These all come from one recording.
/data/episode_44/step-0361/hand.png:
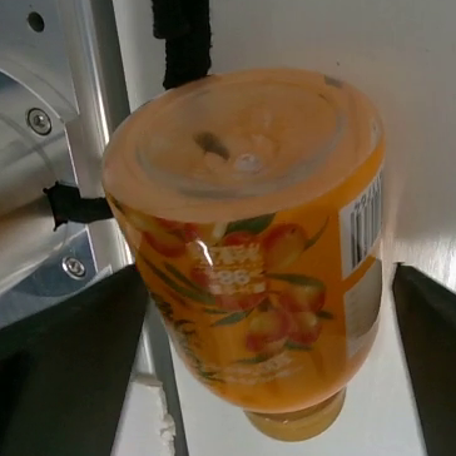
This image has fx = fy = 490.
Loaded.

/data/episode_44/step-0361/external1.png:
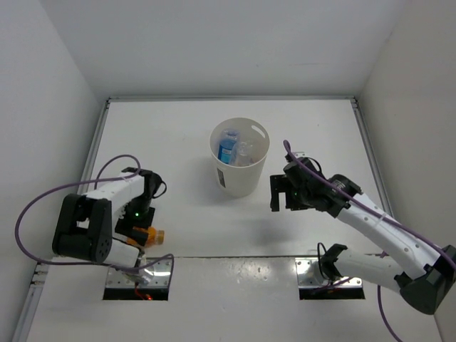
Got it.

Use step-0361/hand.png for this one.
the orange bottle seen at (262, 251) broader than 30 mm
yes
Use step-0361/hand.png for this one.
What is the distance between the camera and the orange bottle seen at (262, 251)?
92 mm
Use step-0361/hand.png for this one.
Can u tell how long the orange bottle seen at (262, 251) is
84 mm
